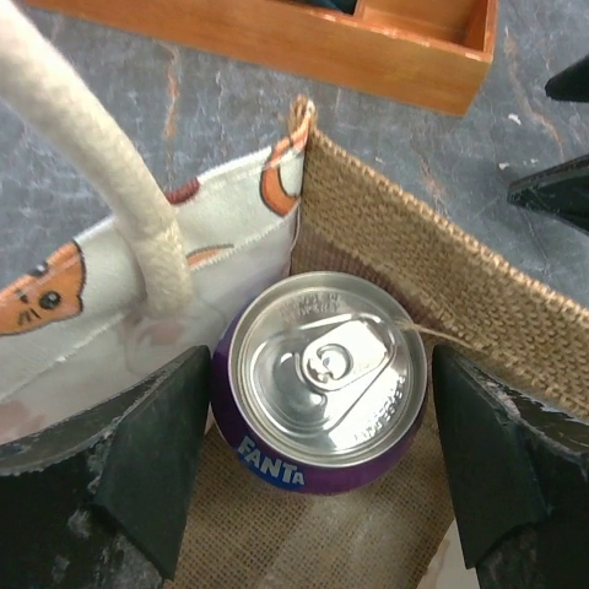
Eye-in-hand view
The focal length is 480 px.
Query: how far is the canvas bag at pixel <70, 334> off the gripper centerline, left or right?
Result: For the canvas bag at pixel <70, 334>: 5.3 cm left.
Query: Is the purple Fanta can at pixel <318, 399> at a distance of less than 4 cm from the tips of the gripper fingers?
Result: yes
